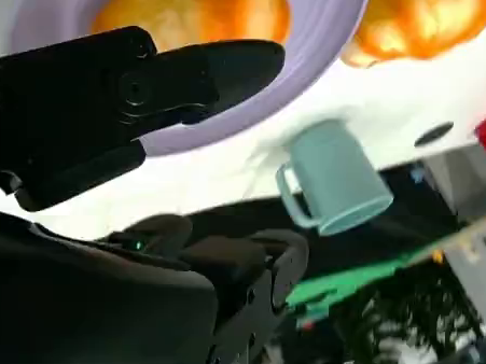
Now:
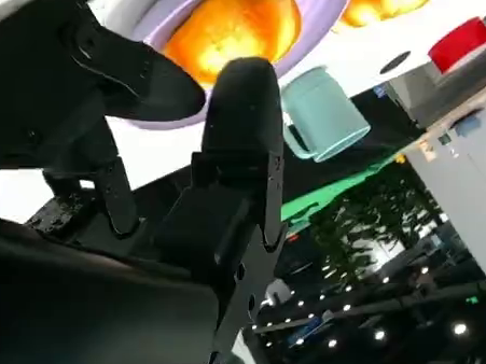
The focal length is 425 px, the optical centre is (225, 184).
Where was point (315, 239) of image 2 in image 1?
[337, 332]
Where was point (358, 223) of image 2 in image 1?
[387, 321]
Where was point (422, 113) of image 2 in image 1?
[466, 208]
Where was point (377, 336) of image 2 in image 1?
out of view
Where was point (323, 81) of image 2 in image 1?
[341, 137]
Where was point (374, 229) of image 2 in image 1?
[404, 331]
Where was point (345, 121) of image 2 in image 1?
[361, 187]
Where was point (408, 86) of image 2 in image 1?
[451, 179]
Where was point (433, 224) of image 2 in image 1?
[472, 336]
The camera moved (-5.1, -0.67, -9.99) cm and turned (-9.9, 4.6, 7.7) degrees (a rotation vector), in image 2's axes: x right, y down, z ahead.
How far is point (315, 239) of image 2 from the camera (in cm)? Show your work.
Same point in image 1: (337, 332)
Lens distortion: small
Corrected for the turn = (337, 332) rotated by (9.9, -4.6, -7.7) degrees = (310, 239)
Shift in x = 310 - 315 = -5 px, too small to triangulate
Estimated depth ~ 409.8 cm
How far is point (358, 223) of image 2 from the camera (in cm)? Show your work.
Same point in image 1: (387, 321)
Lens distortion: small
Corrected for the turn = (387, 321) rotated by (9.9, -4.6, -7.7) degrees = (355, 222)
Shift in x = 355 - 358 = -3 px, too small to triangulate
Estimated depth ~ 413.2 cm
